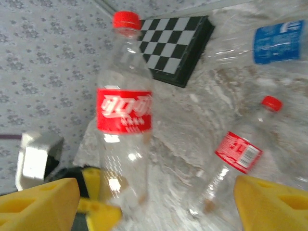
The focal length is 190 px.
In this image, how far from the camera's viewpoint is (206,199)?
0.36 m

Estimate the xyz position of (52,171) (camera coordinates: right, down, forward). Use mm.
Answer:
(-125, 69, 228)

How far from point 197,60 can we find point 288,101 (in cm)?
22.9

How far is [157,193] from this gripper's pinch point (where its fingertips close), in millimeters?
374

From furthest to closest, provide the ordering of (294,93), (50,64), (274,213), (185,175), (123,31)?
(50,64) > (185,175) > (294,93) > (123,31) > (274,213)

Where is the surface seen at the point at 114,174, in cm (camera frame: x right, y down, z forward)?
(-4.5, 6.5, 20.9)

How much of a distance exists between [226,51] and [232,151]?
9.88 inches

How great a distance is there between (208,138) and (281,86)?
166 mm

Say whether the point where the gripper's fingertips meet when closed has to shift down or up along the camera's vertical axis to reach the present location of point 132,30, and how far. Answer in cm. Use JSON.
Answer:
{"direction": "up", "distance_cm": 12.9}

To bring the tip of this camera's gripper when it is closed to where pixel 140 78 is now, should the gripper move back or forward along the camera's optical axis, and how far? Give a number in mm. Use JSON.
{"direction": "forward", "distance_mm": 106}

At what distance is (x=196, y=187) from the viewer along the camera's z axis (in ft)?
1.25

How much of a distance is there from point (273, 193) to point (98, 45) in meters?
0.81

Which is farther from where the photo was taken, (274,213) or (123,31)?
(123,31)

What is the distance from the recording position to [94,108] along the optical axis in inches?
31.83

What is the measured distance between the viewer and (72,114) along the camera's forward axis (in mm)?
755

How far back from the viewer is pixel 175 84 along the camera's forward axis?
484 millimetres

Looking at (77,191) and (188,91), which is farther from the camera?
(188,91)

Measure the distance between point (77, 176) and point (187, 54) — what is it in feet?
1.18

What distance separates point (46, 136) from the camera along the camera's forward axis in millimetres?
219

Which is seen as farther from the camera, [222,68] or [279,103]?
[222,68]

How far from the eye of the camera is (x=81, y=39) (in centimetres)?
71.6

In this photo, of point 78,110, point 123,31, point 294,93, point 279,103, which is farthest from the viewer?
point 78,110

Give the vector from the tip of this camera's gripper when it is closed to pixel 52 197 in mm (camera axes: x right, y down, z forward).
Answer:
(-41, -4, -22)

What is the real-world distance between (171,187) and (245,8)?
1.480 ft

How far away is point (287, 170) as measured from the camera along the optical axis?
292 millimetres

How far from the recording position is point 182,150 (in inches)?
16.90

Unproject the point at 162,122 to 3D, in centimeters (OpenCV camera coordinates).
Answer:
(2.0, 1.8, 49.7)
